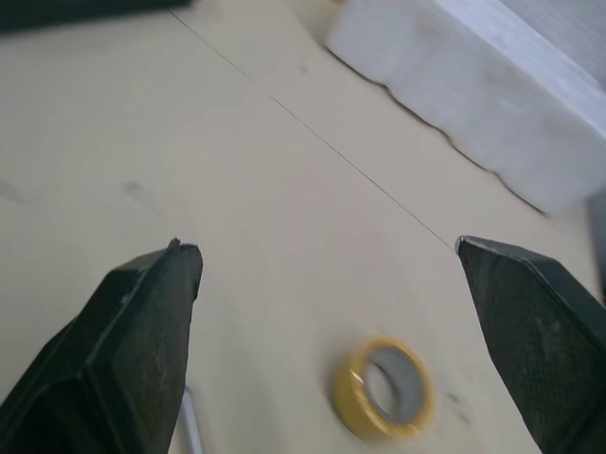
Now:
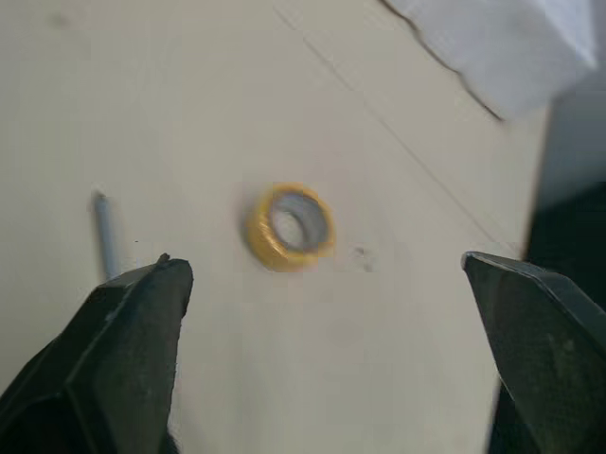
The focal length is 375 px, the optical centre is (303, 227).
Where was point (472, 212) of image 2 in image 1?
hidden
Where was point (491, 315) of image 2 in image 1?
on the gripper
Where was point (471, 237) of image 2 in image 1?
hidden
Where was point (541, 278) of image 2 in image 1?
on the gripper
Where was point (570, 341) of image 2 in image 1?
on the gripper
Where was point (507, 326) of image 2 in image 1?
on the gripper
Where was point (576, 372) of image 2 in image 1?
on the gripper
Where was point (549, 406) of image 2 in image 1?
on the gripper
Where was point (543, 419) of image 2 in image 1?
on the gripper
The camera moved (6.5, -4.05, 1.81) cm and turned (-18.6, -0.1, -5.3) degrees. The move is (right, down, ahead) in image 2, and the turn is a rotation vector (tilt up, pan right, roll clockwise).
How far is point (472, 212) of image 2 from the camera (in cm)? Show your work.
In image 1: hidden, so can't triangulate
Depth ≈ 33.9 cm
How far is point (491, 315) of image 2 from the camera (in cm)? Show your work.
In image 1: it moves with the camera, so can't triangulate
Depth ≈ 8.6 cm
